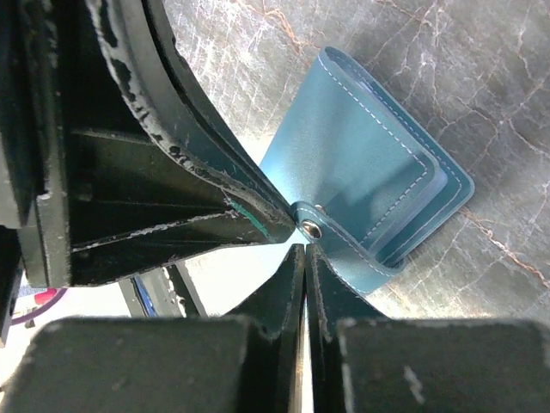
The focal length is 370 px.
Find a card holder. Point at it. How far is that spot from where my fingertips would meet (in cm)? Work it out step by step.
Where the fingertips would meet: pixel (306, 250), depth ≈ 14.9 cm
Card holder: pixel (370, 181), depth ≈ 13.0 cm
Ahead = object depth - fingertip depth = 13.0 - 14.9 = -1.9 cm
Right of the fingertips ≈ 2.3 cm
Down from the fingertips ≈ -2.6 cm
Distance = √(ahead² + right² + down²) = √((-1.9)² + 2.3² + (-2.6)²) = 4.0 cm
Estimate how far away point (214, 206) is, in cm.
12.1
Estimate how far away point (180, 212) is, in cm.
11.6
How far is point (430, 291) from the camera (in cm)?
14.9
